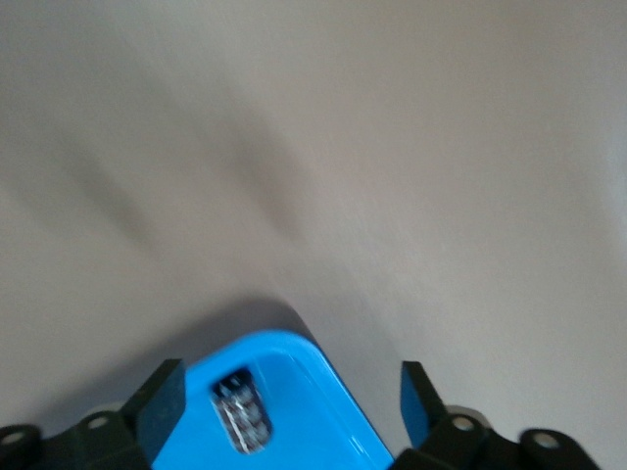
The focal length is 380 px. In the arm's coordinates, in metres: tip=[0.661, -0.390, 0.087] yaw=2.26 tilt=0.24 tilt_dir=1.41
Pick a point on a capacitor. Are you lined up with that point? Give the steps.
Capacitor: at (242, 408)
Going straight down, the gripper lands at: (278, 295)
Error right in the picture ≈ -0.027 m
Error up in the picture ≈ -0.064 m
Picture right, in the arm's axes = (cos(yaw), sin(yaw)) = (cos(2.26), sin(2.26)) = (-0.636, 0.772)
Picture up, in the arm's axes = (-sin(yaw), cos(yaw)) = (-0.772, -0.636)
Move = error right * picture right + error up * picture up = -0.027 * (-0.636, 0.772) + (-0.064) * (-0.772, -0.636) = (0.067, 0.020) m
New position = tip + move = (0.661, -0.390) + (0.067, 0.020) = (0.728, -0.370) m
Length of the move = sqrt(0.067^2 + 0.020^2) = 0.070 m
Lined up (within 0.02 m)? 0.070 >= 0.02, so no
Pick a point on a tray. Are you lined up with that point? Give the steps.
Tray: at (314, 421)
Going straight down, the gripper lands at: (278, 295)
Error right in the picture ≈ 0.024 m
Error up in the picture ≈ -0.105 m
Picture right, in the arm's axes = (cos(yaw), sin(yaw)) = (cos(2.26), sin(2.26)) = (-0.636, 0.772)
Picture up, in the arm's axes = (-sin(yaw), cos(yaw)) = (-0.772, -0.636)
Move = error right * picture right + error up * picture up = 0.024 * (-0.636, 0.772) + (-0.105) * (-0.772, -0.636) = (0.066, 0.085) m
New position = tip + move = (0.661, -0.390) + (0.066, 0.085) = (0.727, -0.305) m
Length of the move = sqrt(0.066^2 + 0.085^2) = 0.108 m
Lined up (within 0.02 m)? 0.108 >= 0.02, so no
